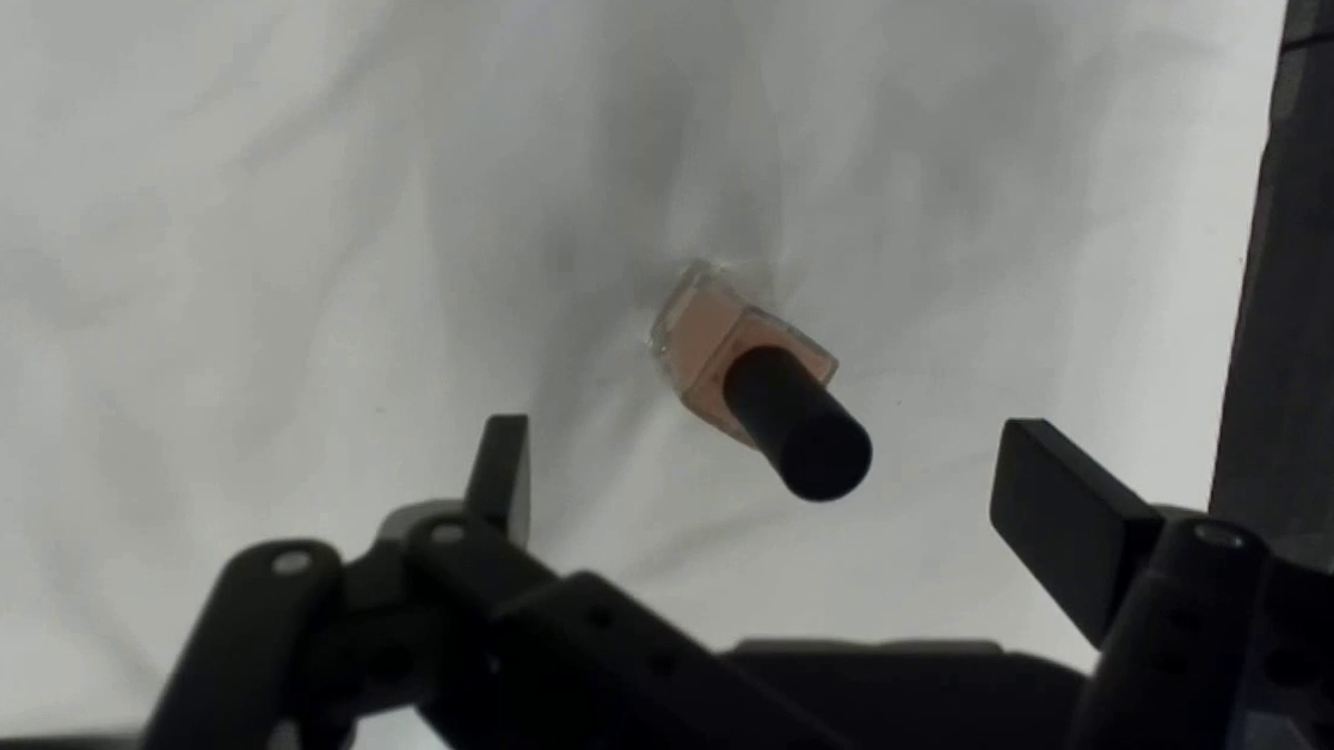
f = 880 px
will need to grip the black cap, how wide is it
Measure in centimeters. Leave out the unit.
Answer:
1.7
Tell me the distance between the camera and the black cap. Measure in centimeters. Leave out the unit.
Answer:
16.3
